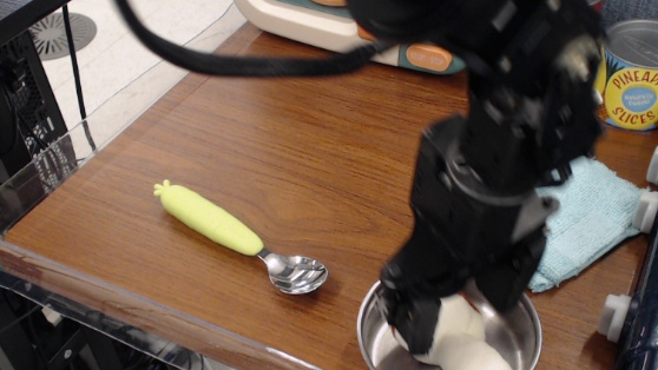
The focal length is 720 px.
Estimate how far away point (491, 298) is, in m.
0.389
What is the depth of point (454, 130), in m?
0.313
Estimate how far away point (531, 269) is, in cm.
35.8
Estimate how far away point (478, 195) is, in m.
0.286
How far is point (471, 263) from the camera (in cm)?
32.2
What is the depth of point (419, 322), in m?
0.327
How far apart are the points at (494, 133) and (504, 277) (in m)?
0.117
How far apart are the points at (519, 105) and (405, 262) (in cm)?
8.7
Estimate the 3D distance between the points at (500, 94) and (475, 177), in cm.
3.6
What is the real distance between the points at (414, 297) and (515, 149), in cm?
8.8
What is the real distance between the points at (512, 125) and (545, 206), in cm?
9.5
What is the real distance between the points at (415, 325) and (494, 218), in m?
0.063
